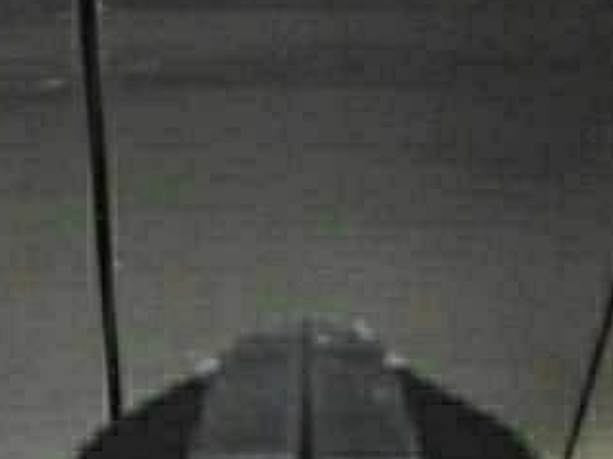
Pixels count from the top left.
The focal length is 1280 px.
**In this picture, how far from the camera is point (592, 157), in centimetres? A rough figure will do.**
95 centimetres

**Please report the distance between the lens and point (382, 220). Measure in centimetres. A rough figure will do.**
92 centimetres

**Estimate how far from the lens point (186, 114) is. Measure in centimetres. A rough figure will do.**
81 centimetres

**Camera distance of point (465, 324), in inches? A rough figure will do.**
40 inches

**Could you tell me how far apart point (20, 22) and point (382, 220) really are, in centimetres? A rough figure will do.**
31 centimetres

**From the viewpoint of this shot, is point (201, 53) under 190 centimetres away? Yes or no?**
yes

